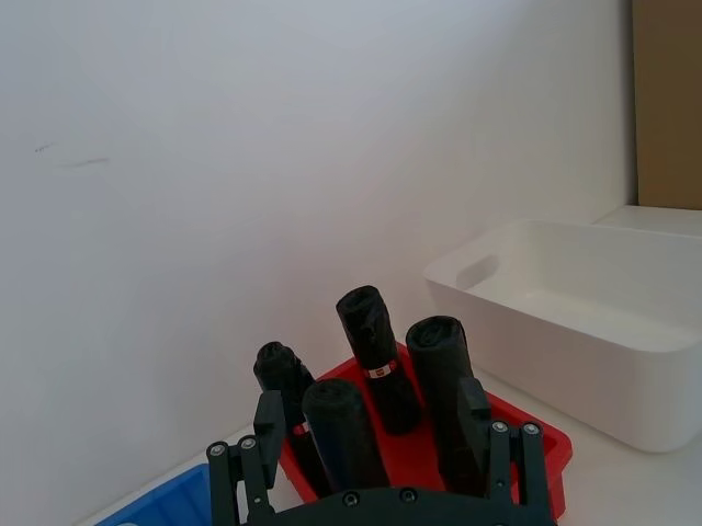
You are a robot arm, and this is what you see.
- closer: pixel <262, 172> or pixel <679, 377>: Pixel <679, 377>
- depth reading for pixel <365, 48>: 0.528 m
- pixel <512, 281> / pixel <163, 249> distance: 0.450 m
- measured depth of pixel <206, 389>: 0.496 m
